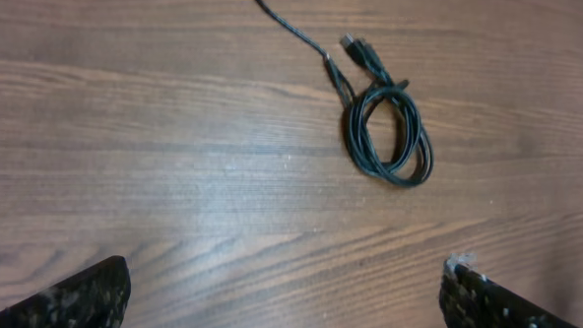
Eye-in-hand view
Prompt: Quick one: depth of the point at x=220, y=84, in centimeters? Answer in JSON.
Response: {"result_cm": 33.2}

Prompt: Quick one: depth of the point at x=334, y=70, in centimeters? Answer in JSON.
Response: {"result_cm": 37.3}

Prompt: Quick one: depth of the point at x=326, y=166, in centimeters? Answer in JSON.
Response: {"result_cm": 35.4}

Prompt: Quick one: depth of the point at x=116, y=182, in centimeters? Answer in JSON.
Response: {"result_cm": 27.9}

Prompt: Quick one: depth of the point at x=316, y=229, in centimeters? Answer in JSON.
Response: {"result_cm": 33.4}

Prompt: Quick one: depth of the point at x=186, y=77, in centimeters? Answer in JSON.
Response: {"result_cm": 32.2}

